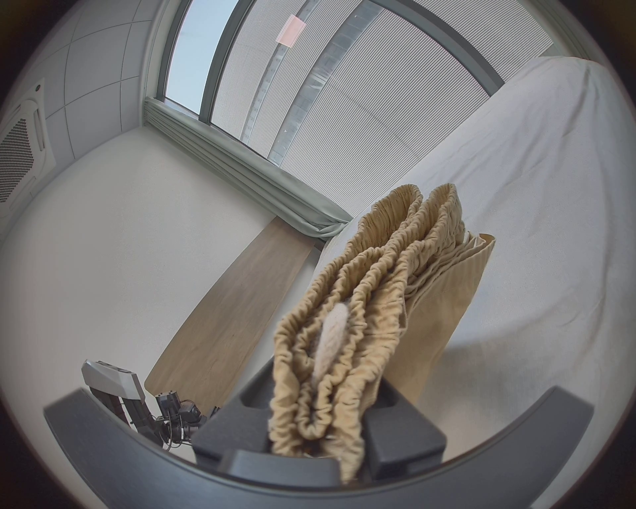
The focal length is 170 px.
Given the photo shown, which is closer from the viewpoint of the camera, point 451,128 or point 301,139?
point 451,128

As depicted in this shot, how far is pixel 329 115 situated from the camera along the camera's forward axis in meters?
0.903

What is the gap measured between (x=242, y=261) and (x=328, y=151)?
0.929m

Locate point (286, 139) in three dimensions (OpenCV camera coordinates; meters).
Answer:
(-0.228, -0.837, 1.092)

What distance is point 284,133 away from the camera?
106.3 centimetres

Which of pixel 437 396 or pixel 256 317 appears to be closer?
pixel 437 396

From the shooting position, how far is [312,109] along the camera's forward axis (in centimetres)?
90.8

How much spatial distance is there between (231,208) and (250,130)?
640 millimetres

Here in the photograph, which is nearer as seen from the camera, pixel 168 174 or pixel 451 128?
pixel 451 128

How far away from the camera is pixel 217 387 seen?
64.0cm

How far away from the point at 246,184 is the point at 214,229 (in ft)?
1.401

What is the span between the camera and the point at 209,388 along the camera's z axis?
0.621 meters

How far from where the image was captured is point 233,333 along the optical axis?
32.28 inches

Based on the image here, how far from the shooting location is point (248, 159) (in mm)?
1120

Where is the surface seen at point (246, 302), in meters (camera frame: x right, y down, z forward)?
(-0.413, 0.276, 0.940)

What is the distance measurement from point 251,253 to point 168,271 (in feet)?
1.772

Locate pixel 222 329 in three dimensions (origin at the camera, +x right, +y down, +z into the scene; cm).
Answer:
(-50.7, 39.5, 80.3)

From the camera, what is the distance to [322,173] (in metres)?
1.180

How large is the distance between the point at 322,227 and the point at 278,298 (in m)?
0.633

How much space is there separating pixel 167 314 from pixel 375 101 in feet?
5.470

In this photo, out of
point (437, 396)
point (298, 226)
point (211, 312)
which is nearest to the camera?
point (437, 396)

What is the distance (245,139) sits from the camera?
1174 mm

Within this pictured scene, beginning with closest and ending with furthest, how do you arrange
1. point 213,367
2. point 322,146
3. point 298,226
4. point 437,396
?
point 437,396 < point 213,367 < point 322,146 < point 298,226
